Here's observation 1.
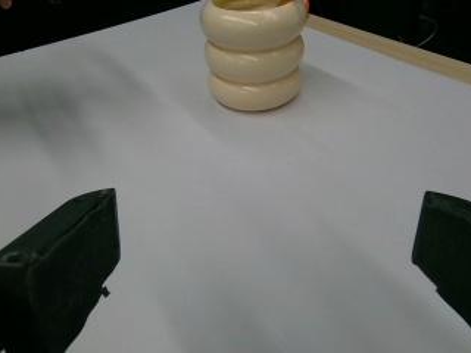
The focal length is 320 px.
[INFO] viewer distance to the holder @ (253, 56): 29.6 cm
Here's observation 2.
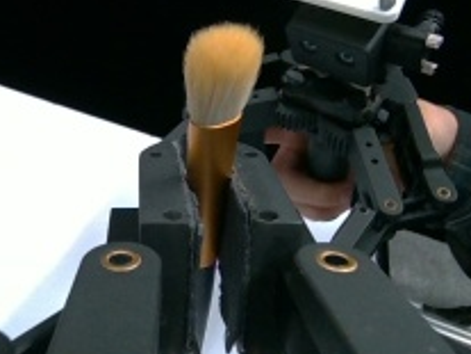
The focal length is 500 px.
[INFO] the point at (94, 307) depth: 6.0 cm
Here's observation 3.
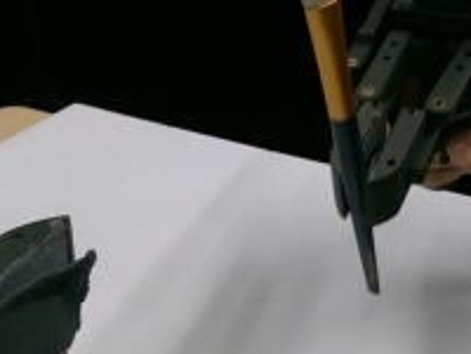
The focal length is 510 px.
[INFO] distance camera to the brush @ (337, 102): 13.8 cm
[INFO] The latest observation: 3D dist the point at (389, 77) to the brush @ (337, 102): 8.0 cm
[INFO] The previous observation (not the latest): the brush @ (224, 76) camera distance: 7.8 cm
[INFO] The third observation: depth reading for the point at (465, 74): 19.6 cm
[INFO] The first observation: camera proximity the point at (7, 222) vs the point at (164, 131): the point at (7, 222)
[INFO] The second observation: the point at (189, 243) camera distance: 8.0 cm
